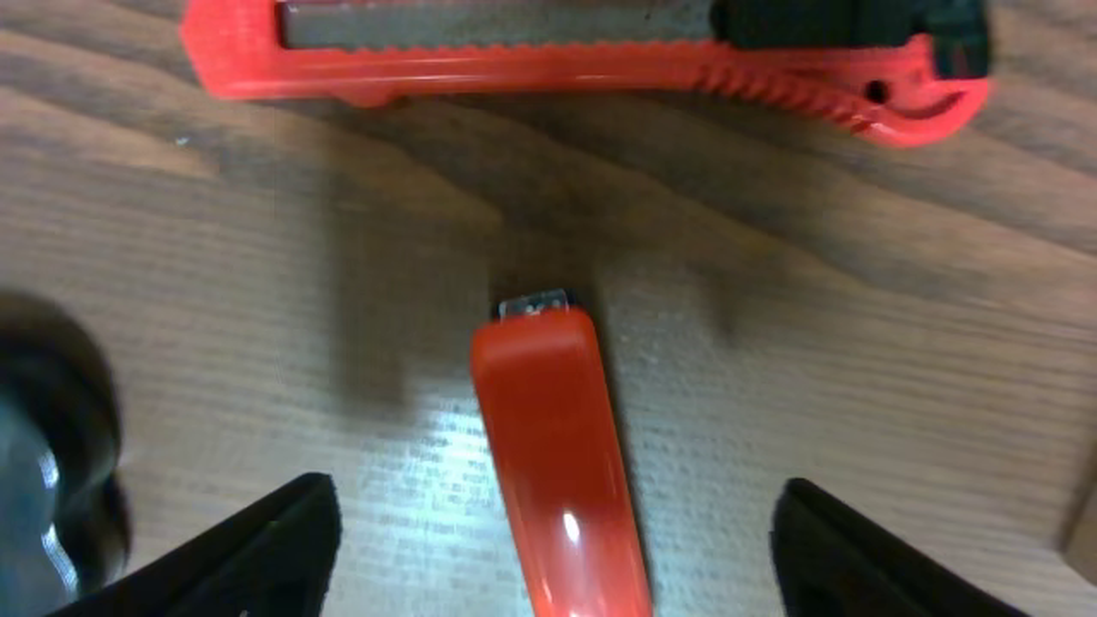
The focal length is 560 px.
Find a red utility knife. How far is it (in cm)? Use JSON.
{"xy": [539, 377], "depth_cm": 8.1}
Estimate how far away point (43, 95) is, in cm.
11.1
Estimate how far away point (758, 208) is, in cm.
11.7
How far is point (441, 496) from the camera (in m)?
0.130
